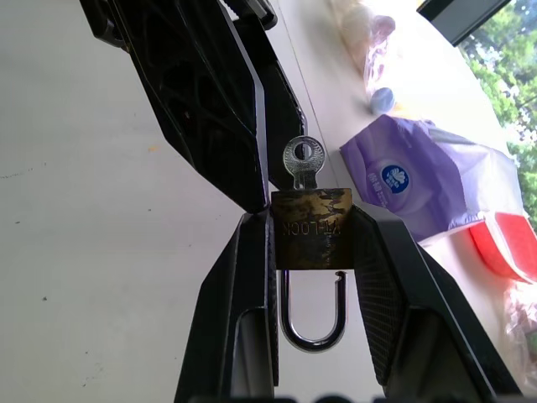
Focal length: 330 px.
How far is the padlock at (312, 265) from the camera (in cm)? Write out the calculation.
Actual size ≈ 6.4 cm
Edges: (310, 137), (314, 352)
Apparent size = √((314 − 310)² + (352 − 137)²) = 215 px
Distance from the camera = focal length × actual size / apparent size = 330 × 6.4 / 215 = 9.8 cm
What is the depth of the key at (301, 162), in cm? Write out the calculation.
Actual size ≈ 1.2 cm
Edges: (284, 162), (324, 162)
Apparent size = 324 − 284 = 40 px
Distance from the camera = focal length × actual size / apparent size = 330 × 1.2 / 40 = 9.9 cm
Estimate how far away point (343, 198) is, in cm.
9.3
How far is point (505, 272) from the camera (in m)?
0.372
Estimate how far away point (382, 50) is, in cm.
40.7
